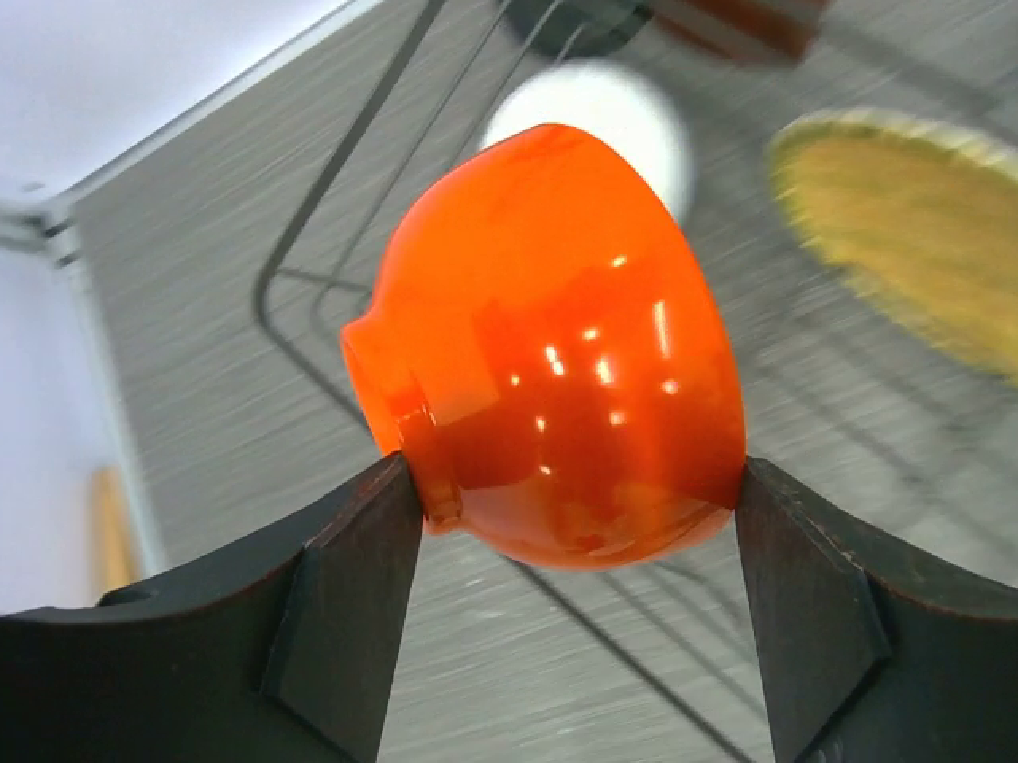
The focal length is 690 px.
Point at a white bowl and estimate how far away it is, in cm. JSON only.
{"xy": [590, 96], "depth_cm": 32.7}
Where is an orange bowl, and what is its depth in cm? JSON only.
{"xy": [540, 358], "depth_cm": 11.9}
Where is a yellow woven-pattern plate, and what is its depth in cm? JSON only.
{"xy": [983, 245], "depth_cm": 23.0}
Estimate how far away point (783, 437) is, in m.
0.37
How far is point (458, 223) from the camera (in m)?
0.13
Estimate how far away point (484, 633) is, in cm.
42.2
